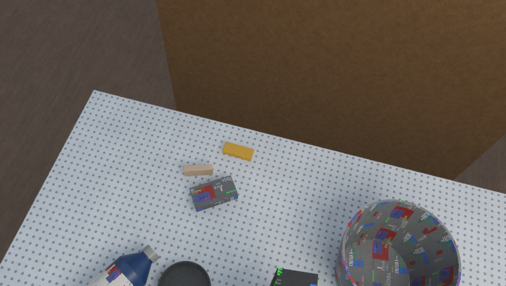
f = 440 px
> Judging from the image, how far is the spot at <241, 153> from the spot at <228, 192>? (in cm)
8.9 centimetres
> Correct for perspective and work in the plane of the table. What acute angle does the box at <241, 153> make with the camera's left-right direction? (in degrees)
17°
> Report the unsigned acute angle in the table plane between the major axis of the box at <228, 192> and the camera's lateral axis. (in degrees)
20°
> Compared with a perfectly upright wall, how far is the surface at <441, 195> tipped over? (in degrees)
90°
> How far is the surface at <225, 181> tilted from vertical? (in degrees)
90°
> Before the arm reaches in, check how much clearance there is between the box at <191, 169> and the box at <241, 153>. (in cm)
3.8 centimetres
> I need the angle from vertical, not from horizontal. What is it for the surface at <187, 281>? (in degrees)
90°
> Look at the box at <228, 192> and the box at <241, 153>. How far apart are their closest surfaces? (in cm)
4.7 centimetres
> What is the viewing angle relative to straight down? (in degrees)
28°
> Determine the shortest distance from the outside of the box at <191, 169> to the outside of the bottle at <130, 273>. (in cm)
14.8 centimetres
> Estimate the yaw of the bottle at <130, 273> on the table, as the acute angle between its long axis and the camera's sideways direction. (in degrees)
46°
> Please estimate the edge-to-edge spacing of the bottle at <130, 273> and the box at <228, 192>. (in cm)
10.2 centimetres
